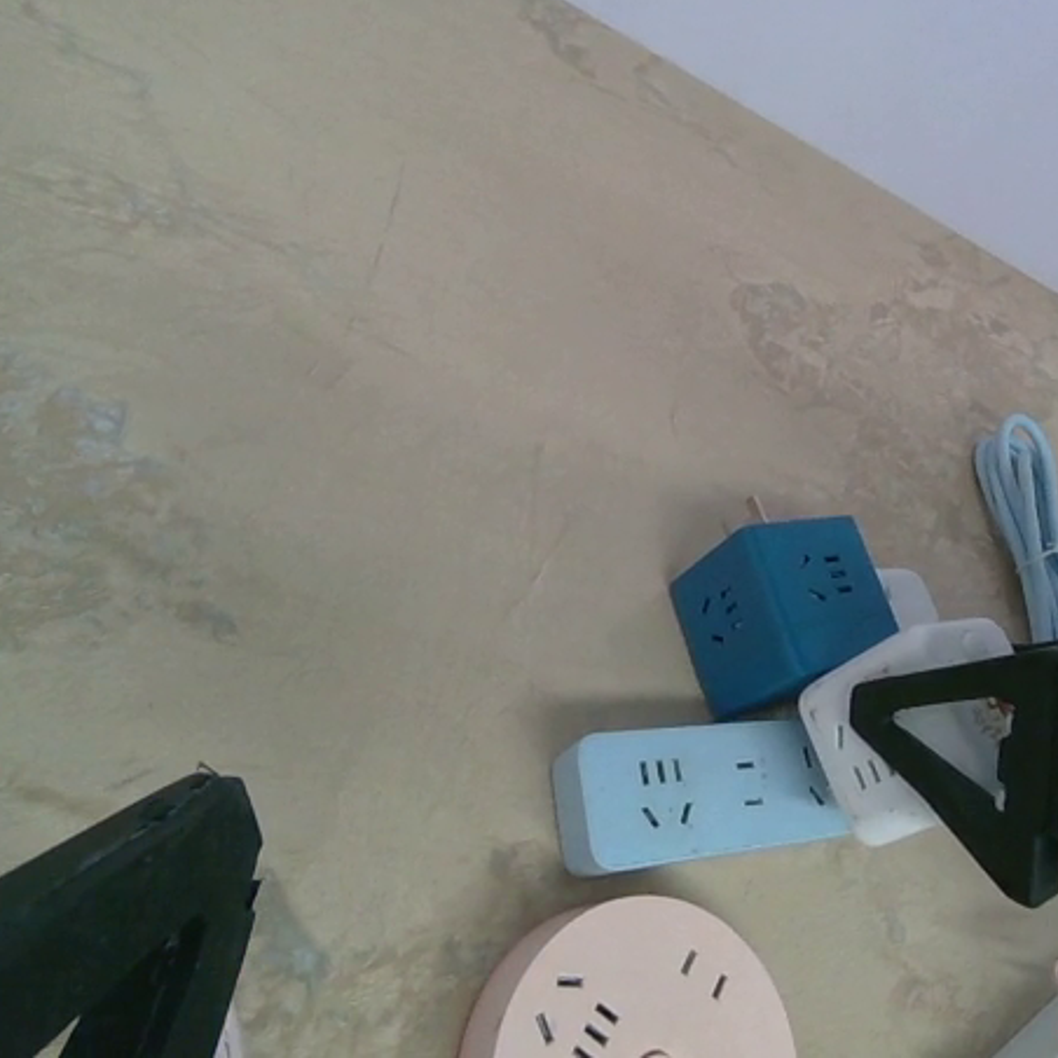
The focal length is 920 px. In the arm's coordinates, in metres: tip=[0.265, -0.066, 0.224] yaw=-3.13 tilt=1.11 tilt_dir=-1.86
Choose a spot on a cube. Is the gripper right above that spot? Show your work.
Cube: at (780, 612)
Spot straight below the gripper: (294, 994)
Gap right in the picture ≈ 0.130 m
Gap up in the picture ≈ 0.120 m
Picture right, in the arm's axes = (cos(yaw), sin(yaw)) = (cos(-3.13), sin(-3.13)) = (-1.000, -0.012)
Picture up, in the arm's axes = (-sin(yaw), cos(yaw)) = (0.012, -1.000)
Move = gap right × picture right + gap up × picture up = 0.130 × (-1.000, -0.012) + 0.120 × (0.012, -1.000) = (-0.129, -0.122) m
Target = tip + move = (0.265, -0.066) + (-0.129, -0.122) = (0.136, -0.188) m
Distance to move = √((-0.129)² + (-0.122)²) = 0.178 m
Lined up (within 0.02 m)? 0.178 ≥ 0.02, so no
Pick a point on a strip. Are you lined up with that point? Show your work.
Strip: at (694, 792)
Spot straight below the gripper: (294, 994)
Gap right in the picture ≈ 0.113 m
Gap up in the picture ≈ 0.064 m
Picture right, in the arm's axes = (cos(yaw), sin(yaw)) = (cos(-3.13), sin(-3.13)) = (-1.000, -0.012)
Picture up, in the arm's axes = (-sin(yaw), cos(yaw)) = (0.012, -1.000)
Move = gap right × picture right + gap up × picture up = 0.113 × (-1.000, -0.012) + 0.064 × (0.012, -1.000) = (-0.112, -0.065) m
Target = tip + move = (0.265, -0.066) + (-0.112, -0.065) = (0.153, -0.131) m
Distance to move = √((-0.112)² + (-0.065)²) = 0.129 m
Lined up (within 0.02 m)? 0.129 ≥ 0.02, so no
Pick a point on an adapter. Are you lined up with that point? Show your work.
Adapter: at (836, 740)
Spot straight below the gripper: (294, 994)
Gap right in the picture ≈ 0.148 m
Gap up in the picture ≈ 0.076 m
Picture right, in the arm's axes = (cos(yaw), sin(yaw)) = (cos(-3.13), sin(-3.13)) = (-1.000, -0.012)
Picture up, in the arm's axes = (-sin(yaw), cos(yaw)) = (0.012, -1.000)
Move = gap right × picture right + gap up × picture up = 0.148 × (-1.000, -0.012) + 0.076 × (0.012, -1.000) = (-0.147, -0.078) m
Target = tip + move = (0.265, -0.066) + (-0.147, -0.078) = (0.118, -0.144) m
Distance to move = √((-0.147)² + (-0.078)²) = 0.166 m
Lined up (within 0.02 m)? 0.166 ≥ 0.02, so no
